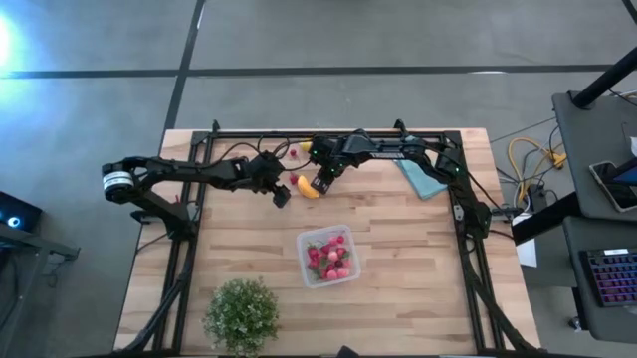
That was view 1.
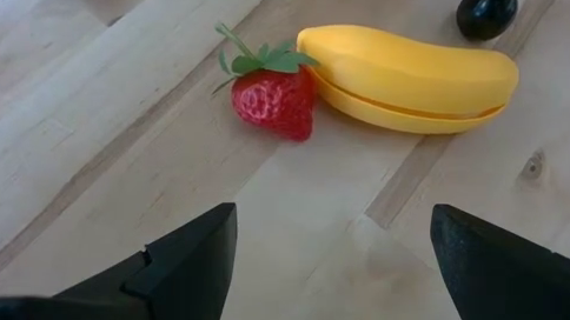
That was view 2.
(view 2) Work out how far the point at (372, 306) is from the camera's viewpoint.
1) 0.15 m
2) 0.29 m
1
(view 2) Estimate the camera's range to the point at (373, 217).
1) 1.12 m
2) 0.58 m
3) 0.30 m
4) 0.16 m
4
